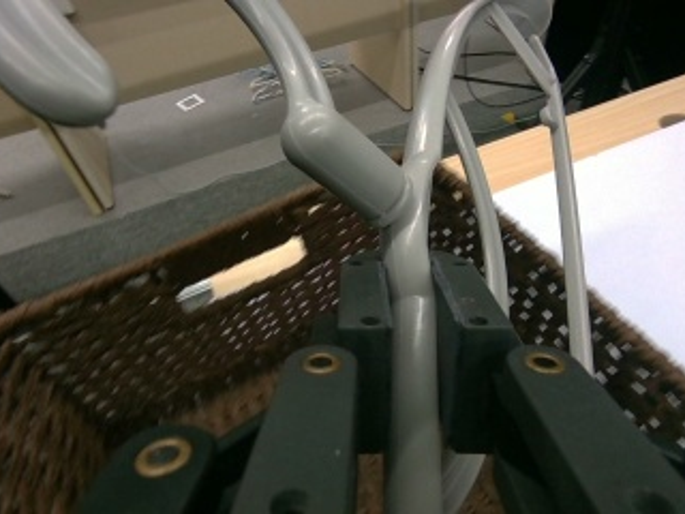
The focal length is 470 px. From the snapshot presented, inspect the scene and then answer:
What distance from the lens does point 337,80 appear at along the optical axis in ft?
6.80

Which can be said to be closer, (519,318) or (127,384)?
(519,318)

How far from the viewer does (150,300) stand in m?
0.27

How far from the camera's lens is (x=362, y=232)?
0.31 metres

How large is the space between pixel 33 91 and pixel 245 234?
19.4cm

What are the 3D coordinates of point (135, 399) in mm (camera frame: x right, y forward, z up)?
(-133, 307, -92)

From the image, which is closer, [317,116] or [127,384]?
[317,116]

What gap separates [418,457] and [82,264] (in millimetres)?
1572

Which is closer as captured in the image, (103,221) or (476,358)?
(476,358)

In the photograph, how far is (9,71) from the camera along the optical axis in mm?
75

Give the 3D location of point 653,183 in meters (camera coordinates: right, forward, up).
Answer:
(0.297, 0.425, 0.070)

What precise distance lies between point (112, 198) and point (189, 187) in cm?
26.4

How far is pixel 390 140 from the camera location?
67.83 inches

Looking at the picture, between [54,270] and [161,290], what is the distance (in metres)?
1.39

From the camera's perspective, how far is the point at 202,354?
1.018ft

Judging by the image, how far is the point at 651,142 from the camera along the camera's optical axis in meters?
0.47

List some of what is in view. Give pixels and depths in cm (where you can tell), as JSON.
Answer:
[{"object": "grey hanger", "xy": [416, 266]}, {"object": "wicker basket", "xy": [73, 363], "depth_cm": 26.8}]

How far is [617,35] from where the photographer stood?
1.30 metres
